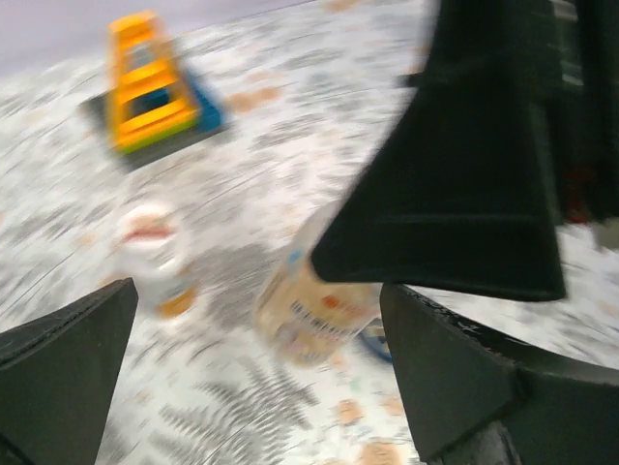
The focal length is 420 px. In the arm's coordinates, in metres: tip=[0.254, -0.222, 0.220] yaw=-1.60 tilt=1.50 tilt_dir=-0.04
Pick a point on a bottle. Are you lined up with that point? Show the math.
Bottle: pixel (156, 261)
Going straight down, the gripper lands at: (245, 421)
Gap right in the picture ≈ -0.064 m
Gap up in the picture ≈ 0.081 m
Picture right, in the arm's axes = (cos(yaw), sin(yaw)) = (cos(-1.60), sin(-1.60)) = (-0.029, -1.000)
Picture up, in the arm's axes = (-sin(yaw), cos(yaw)) = (1.000, -0.029)
Move = gap right × picture right + gap up × picture up = -0.064 × (-0.029, -1.000) + 0.081 × (1.000, -0.029) = (0.083, 0.062) m
New position = tip + move = (0.254, -0.222) + (0.083, 0.062) = (0.337, -0.160) m
Distance to move = √(0.083² + 0.062²) = 0.104 m
Lined up (within 0.02 m)? 0.104 ≥ 0.02, so no
